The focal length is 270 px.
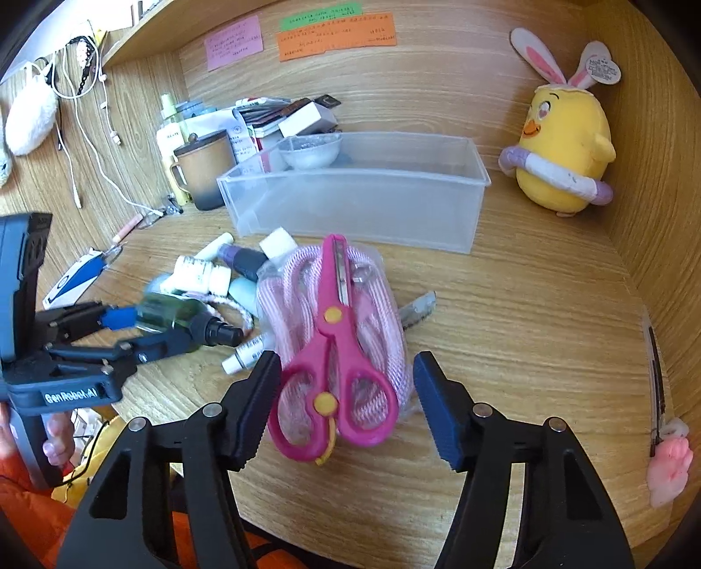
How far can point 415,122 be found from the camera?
36.8 cm

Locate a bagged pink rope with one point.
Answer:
[381, 315]

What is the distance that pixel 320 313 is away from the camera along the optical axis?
13.9 cm

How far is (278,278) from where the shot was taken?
6.56 inches

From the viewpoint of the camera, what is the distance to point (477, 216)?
19.5 cm

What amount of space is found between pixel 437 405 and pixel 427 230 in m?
0.174

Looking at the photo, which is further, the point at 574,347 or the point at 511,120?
the point at 511,120

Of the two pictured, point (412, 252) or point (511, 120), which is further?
point (511, 120)

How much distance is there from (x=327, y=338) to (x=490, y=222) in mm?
234

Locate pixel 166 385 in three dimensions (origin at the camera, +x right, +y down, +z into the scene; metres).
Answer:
(-0.134, 0.071, 0.162)

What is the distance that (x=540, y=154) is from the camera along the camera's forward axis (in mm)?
214

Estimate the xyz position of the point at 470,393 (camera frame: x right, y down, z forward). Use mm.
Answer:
(73, 59, 138)

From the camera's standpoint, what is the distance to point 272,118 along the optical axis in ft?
1.190

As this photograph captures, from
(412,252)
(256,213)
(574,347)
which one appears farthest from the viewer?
(256,213)

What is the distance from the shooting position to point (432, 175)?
183 millimetres

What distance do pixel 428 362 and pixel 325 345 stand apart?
0.168ft

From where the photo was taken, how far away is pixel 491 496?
0.129 ft

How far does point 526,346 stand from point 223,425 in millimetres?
180
